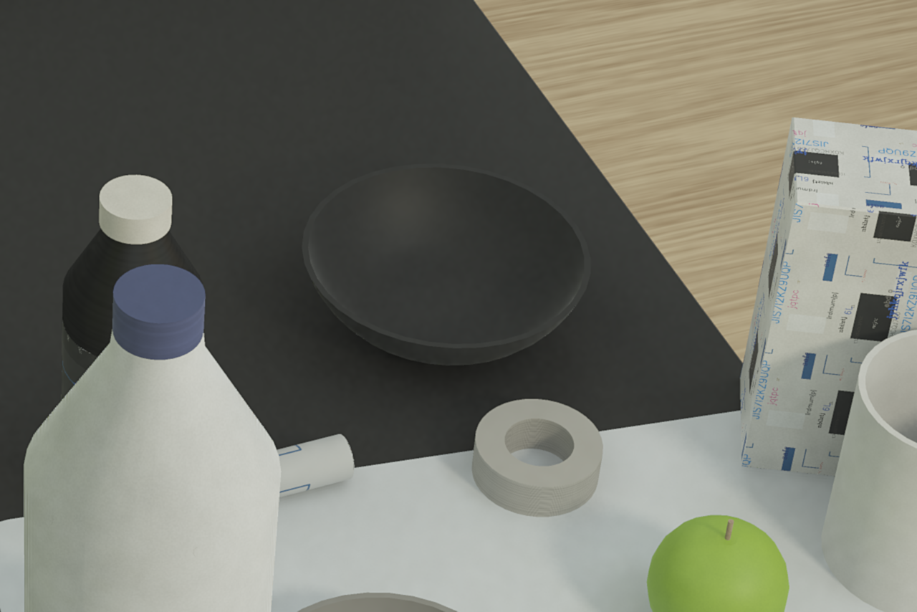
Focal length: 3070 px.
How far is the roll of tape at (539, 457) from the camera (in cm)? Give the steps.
Real size ≈ 5.8 cm
Edge pixels: (473, 449), (600, 466)
Size in pixels = √((600 - 473)² + (466 - 449)²) = 128 px
Depth = focal length · real size / size in pixels = 3070 · 5.8 / 128 = 139.1 cm
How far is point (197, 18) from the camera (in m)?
1.661
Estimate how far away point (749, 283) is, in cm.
254.8
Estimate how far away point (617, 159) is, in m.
2.662
